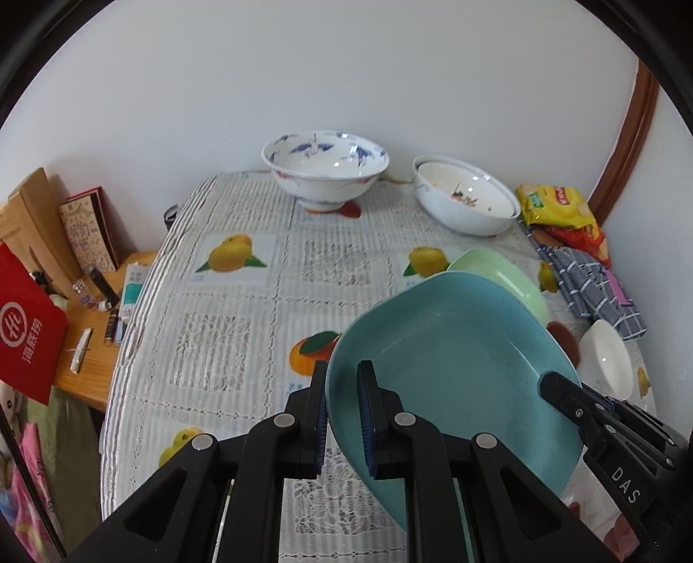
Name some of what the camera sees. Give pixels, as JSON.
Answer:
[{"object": "blue-patterned bowl", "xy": [325, 173]}]

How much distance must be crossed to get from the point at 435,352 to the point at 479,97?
1.603 feet

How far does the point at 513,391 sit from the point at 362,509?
0.14 m

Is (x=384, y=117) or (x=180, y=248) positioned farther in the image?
(x=384, y=117)

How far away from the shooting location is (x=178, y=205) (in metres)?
0.41

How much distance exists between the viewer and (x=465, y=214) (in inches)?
12.85

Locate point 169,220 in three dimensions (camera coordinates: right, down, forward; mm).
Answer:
(-309, -145, 387)

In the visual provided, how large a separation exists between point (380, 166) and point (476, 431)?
0.34 meters

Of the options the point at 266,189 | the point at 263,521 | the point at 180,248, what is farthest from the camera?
the point at 266,189

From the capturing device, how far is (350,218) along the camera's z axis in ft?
1.21

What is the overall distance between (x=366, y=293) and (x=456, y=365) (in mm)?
158

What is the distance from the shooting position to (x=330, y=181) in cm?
29.1

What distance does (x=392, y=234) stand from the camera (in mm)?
360

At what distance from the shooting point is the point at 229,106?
0.34 meters

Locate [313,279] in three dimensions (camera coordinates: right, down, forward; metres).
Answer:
(-0.032, -0.024, 0.294)

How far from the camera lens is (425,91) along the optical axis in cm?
33.8

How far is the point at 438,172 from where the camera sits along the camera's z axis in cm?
42.5

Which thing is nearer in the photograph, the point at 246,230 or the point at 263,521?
the point at 263,521
